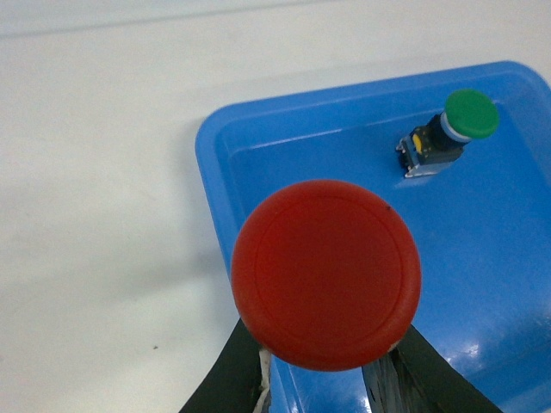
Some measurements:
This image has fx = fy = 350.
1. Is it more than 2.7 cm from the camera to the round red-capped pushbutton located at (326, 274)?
yes
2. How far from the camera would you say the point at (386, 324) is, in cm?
6.4 cm
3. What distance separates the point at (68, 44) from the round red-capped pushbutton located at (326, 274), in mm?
345 mm
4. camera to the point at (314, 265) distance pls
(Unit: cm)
6.6 cm
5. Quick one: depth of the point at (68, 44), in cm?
30.0 cm
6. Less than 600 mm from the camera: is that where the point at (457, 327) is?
yes
